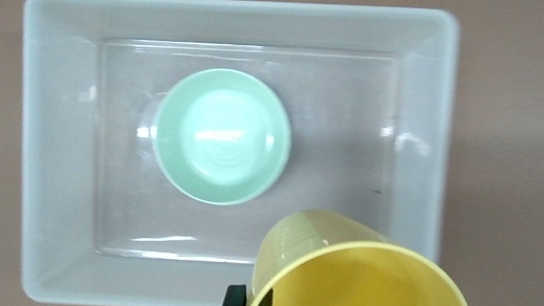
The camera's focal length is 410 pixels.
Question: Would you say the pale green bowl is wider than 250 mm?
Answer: no

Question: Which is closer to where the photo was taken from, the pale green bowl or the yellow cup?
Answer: the yellow cup

